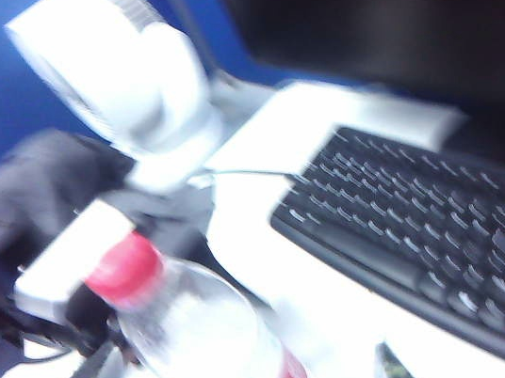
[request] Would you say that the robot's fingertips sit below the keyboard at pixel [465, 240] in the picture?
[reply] yes
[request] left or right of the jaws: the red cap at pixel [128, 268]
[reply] left
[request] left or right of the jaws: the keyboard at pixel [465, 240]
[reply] right
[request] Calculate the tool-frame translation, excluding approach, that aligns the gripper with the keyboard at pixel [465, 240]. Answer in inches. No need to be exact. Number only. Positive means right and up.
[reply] (6, -6)
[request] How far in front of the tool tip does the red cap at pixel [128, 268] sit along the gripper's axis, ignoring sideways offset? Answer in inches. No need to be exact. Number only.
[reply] 3
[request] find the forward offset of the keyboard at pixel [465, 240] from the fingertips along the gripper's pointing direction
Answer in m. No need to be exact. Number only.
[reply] 0.22
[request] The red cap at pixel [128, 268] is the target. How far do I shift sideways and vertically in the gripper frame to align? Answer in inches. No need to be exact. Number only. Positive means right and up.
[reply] (-3, -2)
